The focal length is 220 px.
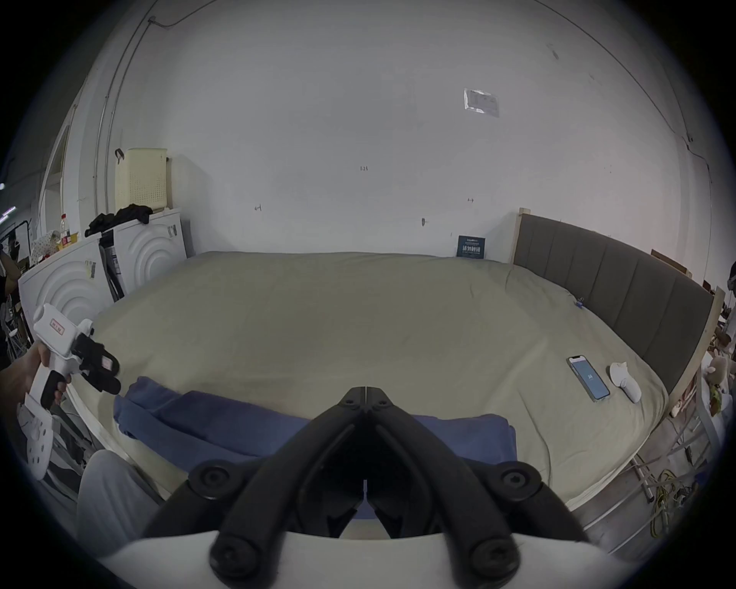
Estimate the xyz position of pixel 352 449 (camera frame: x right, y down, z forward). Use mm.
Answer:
(-7, 64, 76)

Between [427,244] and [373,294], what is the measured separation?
27.10 inches

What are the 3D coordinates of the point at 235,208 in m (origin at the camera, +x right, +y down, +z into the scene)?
(-0.840, -0.547, 1.150)

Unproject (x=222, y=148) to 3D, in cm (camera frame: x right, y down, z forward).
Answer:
(-92.7, -93.4, 97.6)

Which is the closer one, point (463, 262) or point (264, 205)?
point (463, 262)

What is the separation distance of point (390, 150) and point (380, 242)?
52.8cm

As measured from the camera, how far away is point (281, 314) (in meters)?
0.551

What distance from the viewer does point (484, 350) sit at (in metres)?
0.433

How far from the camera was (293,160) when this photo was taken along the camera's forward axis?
40.67 inches

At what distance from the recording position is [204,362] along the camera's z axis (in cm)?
36.0

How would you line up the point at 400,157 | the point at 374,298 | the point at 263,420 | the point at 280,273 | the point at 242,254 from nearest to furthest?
the point at 263,420, the point at 374,298, the point at 280,273, the point at 400,157, the point at 242,254

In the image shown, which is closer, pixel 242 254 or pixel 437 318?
pixel 437 318

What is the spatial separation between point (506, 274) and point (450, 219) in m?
0.456

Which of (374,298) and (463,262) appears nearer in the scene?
(374,298)

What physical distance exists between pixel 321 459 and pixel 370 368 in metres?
0.349

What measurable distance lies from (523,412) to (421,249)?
1.053m

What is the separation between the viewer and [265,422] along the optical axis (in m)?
0.221

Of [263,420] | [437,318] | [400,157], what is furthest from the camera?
[400,157]

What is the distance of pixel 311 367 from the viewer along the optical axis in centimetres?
38.7

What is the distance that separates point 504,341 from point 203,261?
138.9 centimetres

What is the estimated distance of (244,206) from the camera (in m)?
1.145

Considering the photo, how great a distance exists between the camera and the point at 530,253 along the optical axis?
927mm

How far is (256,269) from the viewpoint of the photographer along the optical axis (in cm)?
87.9
